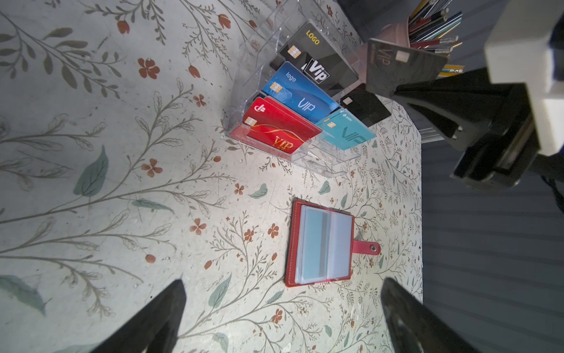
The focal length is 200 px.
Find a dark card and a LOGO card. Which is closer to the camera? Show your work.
Dark card: pixel (398, 65), depth: about 16.2 cm
LOGO card: pixel (308, 50), depth: about 18.8 cm
Depths: 16.2 < 18.8
Answer: dark card
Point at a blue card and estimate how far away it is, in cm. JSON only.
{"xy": [288, 87], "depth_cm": 20.0}
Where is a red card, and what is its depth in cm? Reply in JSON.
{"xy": [280, 129], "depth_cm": 22.2}
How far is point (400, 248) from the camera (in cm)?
52.9
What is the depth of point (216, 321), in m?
0.192
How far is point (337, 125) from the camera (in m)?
0.264
